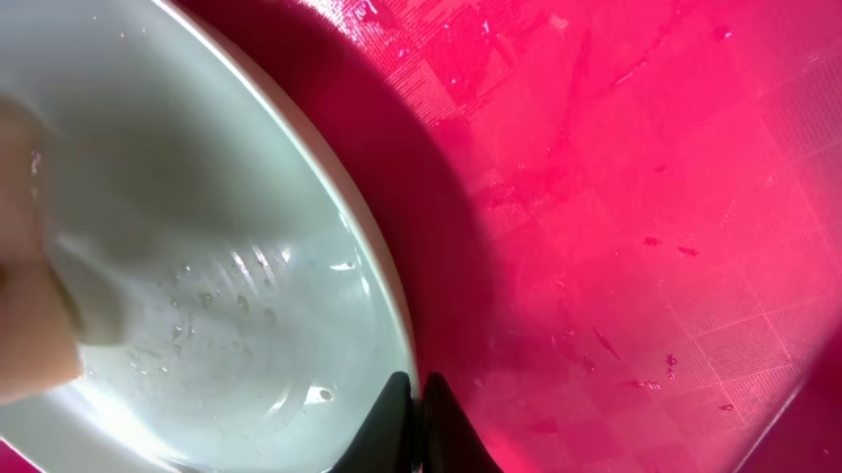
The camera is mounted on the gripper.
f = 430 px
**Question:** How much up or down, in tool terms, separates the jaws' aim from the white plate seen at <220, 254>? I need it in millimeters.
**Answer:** 23 millimeters up

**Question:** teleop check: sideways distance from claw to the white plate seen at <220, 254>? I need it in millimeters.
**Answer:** 48 millimeters to the left

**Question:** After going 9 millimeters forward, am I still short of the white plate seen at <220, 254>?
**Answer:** Yes

